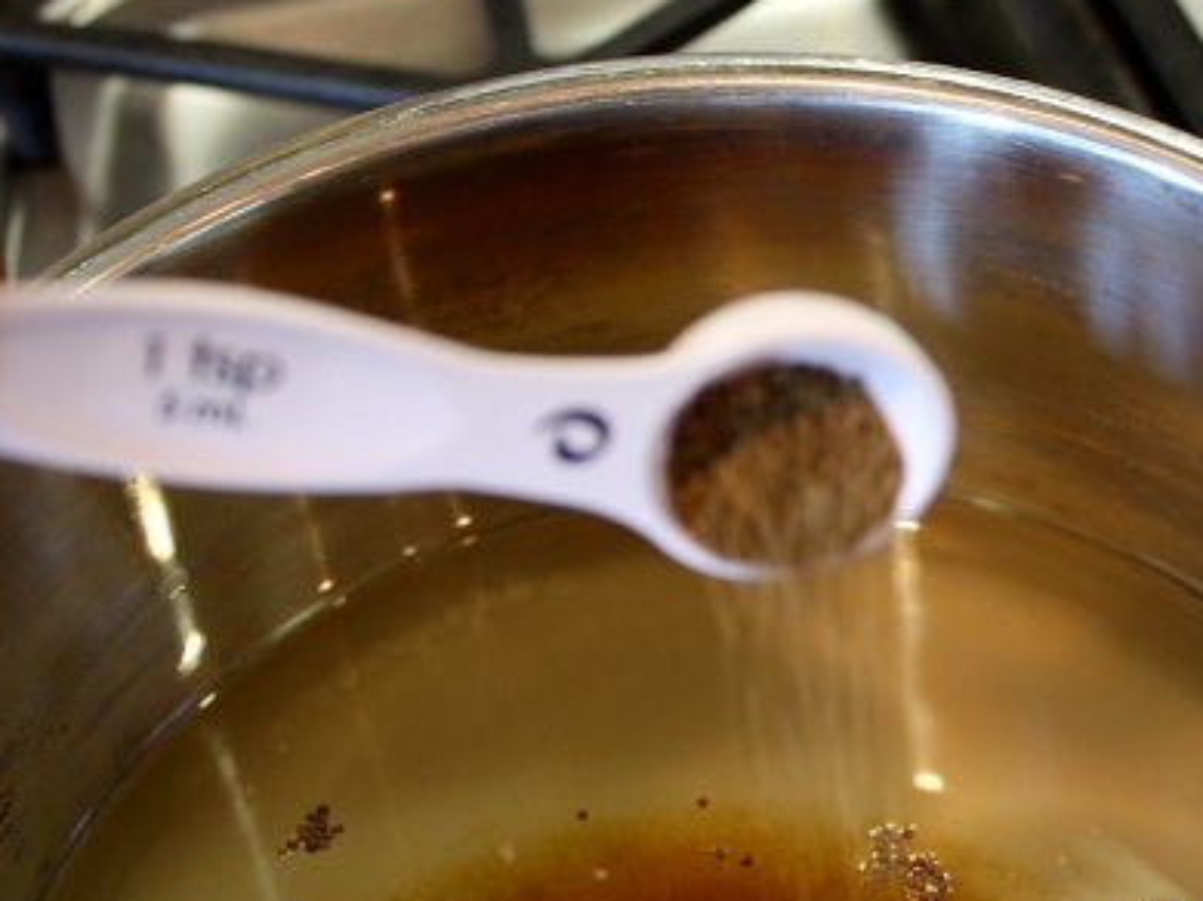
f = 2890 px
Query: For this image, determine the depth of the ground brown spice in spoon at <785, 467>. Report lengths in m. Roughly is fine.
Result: about 0.31 m
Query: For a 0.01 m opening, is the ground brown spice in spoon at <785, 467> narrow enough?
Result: no
